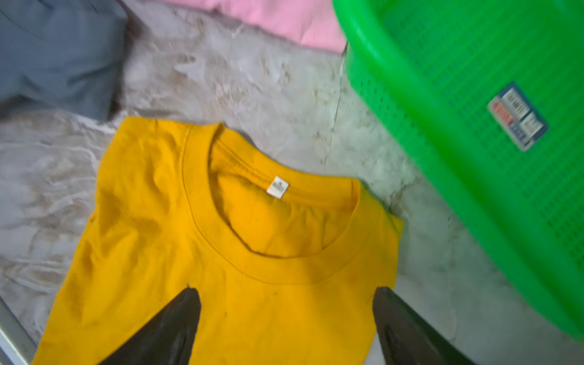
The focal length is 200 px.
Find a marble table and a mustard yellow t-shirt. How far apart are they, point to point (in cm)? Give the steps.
Marble table: at (252, 78), depth ≈ 19.3 cm
Mustard yellow t-shirt: at (221, 252), depth ≈ 18.1 cm
Offset in the image plane ≈ 15.1 cm
Depth offset = 19.3 − 18.1 = 1.2 cm
Total distance = √(offset in the image plane² + depth offset²) = √(15.1² + 1.2²) = 15.1 cm
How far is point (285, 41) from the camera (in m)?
0.19
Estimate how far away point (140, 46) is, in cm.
19.0
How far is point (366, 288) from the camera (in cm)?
17.6
